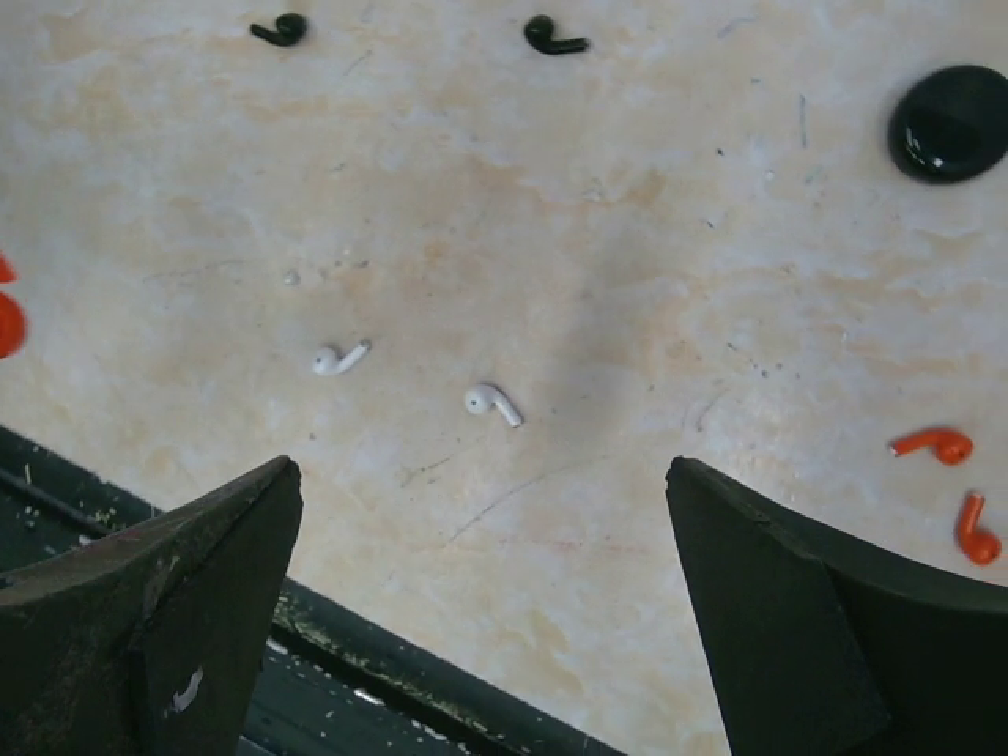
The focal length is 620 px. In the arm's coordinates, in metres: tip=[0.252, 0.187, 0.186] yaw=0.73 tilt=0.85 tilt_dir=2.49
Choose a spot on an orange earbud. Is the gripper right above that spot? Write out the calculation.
Orange earbud: at (950, 444)
Going straight down, the gripper lands at: (560, 409)
Error right in the image ~ 0.178 m
Error up in the image ~ -0.011 m
Image right, in the arm's axes = (cos(yaw), sin(yaw)) = (cos(0.73), sin(0.73)) = (0.745, 0.667)
Image up, in the arm's axes = (-sin(yaw), cos(yaw)) = (-0.667, 0.745)
Move = error right * image right + error up * image up = 0.178 * (0.745, 0.667) + (-0.011) * (-0.667, 0.745) = (0.140, 0.111) m
Goal = tip + move = (0.252, 0.187) + (0.140, 0.111) = (0.392, 0.298) m
Length of the move = sqrt(0.140**2 + 0.111**2) = 0.179 m
Lined up (within 0.02 m)? 0.179 >= 0.02, so no
